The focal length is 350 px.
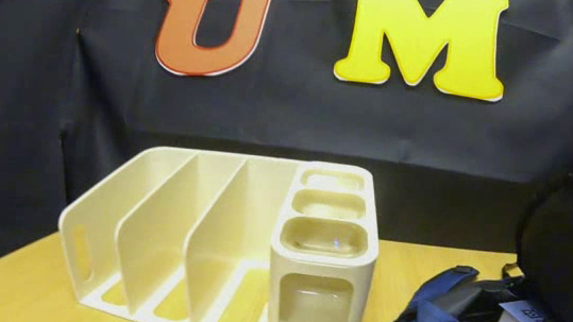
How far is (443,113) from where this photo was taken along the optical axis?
0.606 m

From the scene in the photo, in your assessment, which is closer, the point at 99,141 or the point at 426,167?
the point at 426,167

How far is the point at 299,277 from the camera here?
292mm

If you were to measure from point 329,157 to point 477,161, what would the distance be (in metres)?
0.302

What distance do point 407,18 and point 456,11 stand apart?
0.356 ft

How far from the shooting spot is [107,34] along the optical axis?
0.769m

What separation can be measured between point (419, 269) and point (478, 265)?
14.5 cm

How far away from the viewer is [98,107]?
2.659 ft

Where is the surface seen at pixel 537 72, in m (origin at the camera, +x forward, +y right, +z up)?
(0.532, 0.500, 0.232)

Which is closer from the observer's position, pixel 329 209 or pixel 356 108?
pixel 329 209

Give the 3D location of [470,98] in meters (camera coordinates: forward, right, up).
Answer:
(0.589, 0.357, 0.154)

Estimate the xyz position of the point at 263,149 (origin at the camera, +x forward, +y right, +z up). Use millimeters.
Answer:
(704, -50, 28)

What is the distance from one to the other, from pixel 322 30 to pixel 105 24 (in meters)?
0.602

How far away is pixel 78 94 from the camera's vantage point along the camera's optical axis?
79.4cm

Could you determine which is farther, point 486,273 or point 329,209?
point 486,273

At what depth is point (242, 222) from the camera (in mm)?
497

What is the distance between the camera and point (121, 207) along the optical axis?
0.431m

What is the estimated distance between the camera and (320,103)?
67.4 centimetres

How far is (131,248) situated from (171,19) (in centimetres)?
66.0

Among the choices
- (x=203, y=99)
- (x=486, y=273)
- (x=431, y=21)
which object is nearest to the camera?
(x=486, y=273)

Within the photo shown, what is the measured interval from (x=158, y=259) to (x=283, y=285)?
19.1 cm

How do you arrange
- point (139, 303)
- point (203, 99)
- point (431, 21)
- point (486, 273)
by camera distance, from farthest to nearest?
point (203, 99)
point (431, 21)
point (486, 273)
point (139, 303)

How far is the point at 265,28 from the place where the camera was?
0.694 metres
